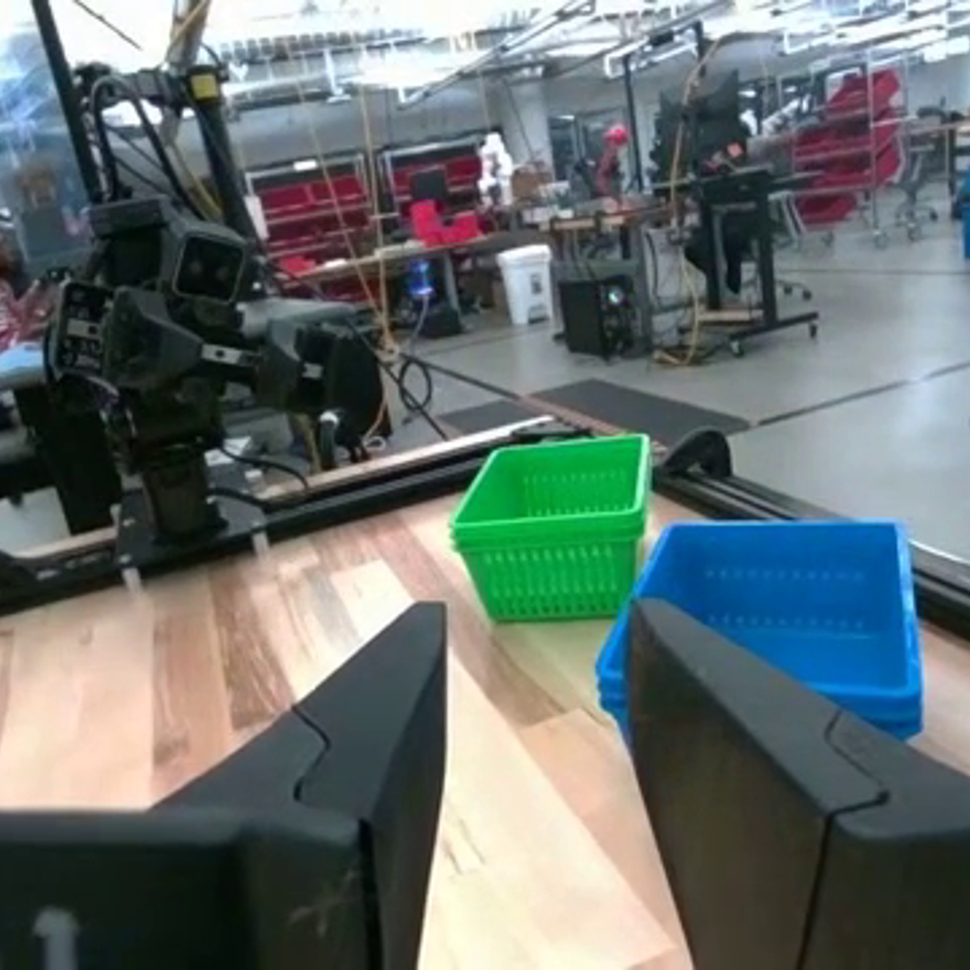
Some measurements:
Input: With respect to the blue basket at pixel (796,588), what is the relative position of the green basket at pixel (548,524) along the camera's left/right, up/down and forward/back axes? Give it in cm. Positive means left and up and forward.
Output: (+11.9, +3.0, +5.8)
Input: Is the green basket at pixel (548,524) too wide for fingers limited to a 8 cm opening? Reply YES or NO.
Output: YES
